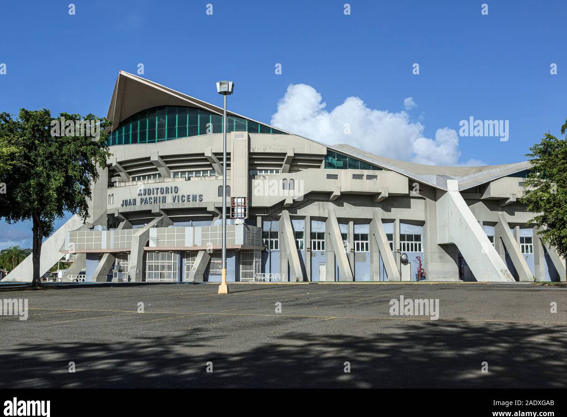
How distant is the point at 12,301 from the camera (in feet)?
63.8

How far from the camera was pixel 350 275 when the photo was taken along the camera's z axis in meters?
49.0

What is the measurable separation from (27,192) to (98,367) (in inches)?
1056

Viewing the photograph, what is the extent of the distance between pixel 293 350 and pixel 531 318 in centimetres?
706

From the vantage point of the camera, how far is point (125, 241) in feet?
165

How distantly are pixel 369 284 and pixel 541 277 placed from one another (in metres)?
28.7

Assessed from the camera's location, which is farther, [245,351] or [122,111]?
[122,111]

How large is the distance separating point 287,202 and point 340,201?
6.44 m

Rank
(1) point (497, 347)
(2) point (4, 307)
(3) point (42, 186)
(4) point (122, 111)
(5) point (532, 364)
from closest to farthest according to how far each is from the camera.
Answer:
1. (5) point (532, 364)
2. (1) point (497, 347)
3. (2) point (4, 307)
4. (3) point (42, 186)
5. (4) point (122, 111)

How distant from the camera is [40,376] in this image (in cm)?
576

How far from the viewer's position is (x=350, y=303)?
17496 mm

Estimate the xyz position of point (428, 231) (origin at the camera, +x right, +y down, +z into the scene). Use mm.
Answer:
(15313, 2420, 53696)

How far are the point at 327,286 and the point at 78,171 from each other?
17956 millimetres

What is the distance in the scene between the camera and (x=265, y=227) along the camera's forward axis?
168ft

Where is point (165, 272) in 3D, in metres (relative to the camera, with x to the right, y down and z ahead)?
(-11.51, 6.24, 49.53)

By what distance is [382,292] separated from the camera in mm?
24031

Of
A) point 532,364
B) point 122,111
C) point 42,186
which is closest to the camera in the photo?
point 532,364

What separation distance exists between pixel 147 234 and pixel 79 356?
4337 cm

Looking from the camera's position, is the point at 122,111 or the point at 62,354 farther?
the point at 122,111

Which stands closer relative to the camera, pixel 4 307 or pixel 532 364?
pixel 532 364

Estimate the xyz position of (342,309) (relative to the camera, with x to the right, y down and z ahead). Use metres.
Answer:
(1.73, 2.94, 14.81)

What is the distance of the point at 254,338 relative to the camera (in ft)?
29.1

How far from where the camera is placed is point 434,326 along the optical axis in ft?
34.0
